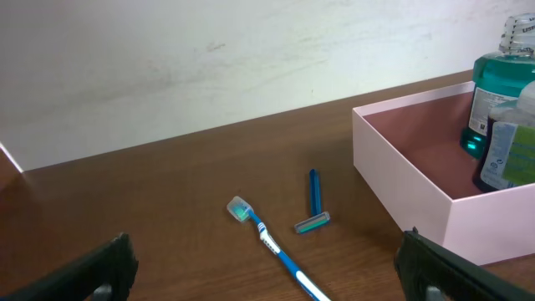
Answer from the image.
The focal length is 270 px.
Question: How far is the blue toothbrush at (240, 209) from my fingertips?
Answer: 10.4 inches.

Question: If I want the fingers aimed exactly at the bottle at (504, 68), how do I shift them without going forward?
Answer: 10.1 inches to the right, 1.0 inches up.

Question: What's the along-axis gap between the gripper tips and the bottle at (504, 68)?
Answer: 9.1 inches.

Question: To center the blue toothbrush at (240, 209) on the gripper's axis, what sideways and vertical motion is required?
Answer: 1.4 inches to the left, 6.0 inches down.

